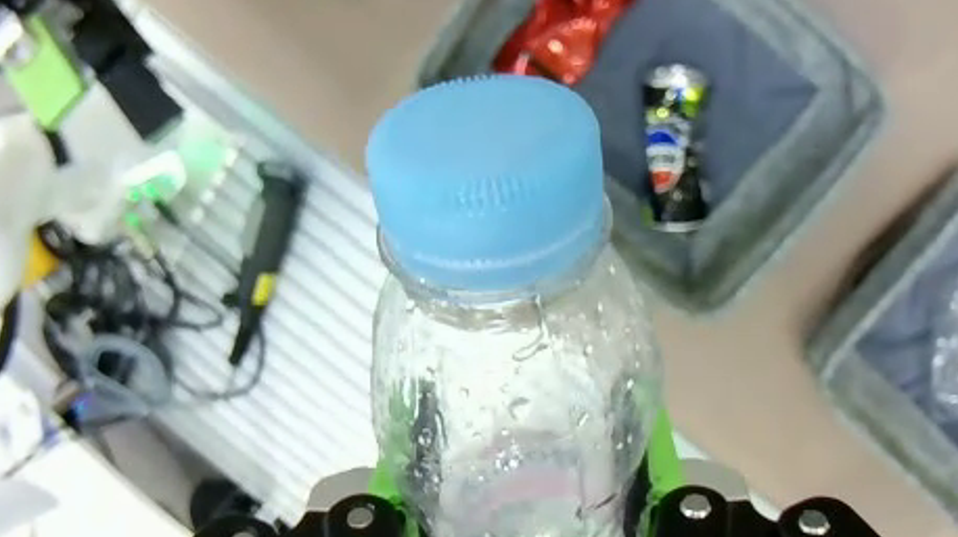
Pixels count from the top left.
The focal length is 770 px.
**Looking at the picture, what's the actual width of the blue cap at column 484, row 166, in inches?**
I'd say 1.1 inches.

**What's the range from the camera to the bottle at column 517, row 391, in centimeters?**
Roughly 10.4 centimeters from the viewpoint.

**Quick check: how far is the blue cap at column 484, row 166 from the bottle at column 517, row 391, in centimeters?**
Estimated: 3.3 centimeters.

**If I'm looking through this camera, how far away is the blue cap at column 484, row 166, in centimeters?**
Close to 9.2 centimeters.

